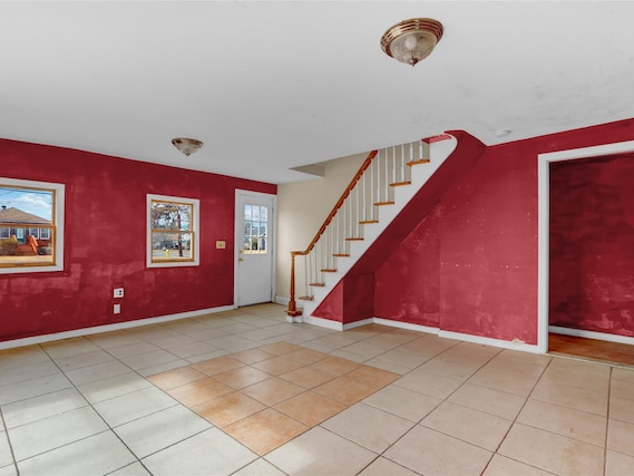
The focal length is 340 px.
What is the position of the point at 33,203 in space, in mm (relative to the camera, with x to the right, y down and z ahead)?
(-3636, -446, 4422)

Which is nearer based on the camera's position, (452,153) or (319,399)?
(319,399)

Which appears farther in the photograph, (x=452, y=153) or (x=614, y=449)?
(x=452, y=153)

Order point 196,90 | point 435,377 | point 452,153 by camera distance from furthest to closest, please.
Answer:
point 452,153 > point 435,377 > point 196,90

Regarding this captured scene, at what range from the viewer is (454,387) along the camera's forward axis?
319 cm

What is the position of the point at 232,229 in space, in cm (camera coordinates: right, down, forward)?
(-161, -17, 655)

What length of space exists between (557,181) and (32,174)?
23.4 ft

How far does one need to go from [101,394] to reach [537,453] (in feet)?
11.2

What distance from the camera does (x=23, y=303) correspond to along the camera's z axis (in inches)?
170

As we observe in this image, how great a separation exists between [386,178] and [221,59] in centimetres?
346

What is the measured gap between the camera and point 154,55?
7.60 ft

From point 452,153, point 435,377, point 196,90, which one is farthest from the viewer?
point 452,153

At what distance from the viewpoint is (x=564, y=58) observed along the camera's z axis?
92.8 inches

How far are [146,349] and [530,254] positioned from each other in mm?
4798

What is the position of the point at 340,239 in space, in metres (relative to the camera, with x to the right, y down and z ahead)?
(0.40, 0.02, 5.97)

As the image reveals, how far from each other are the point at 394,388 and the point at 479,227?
2485 millimetres

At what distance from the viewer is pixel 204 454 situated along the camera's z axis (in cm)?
220

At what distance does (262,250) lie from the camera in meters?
7.18

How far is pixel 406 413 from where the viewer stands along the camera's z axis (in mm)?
2727

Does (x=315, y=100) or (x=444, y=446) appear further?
(x=315, y=100)

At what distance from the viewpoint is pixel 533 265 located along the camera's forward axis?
4107 millimetres

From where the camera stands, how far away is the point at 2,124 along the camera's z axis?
367cm

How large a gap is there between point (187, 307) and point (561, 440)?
529 centimetres
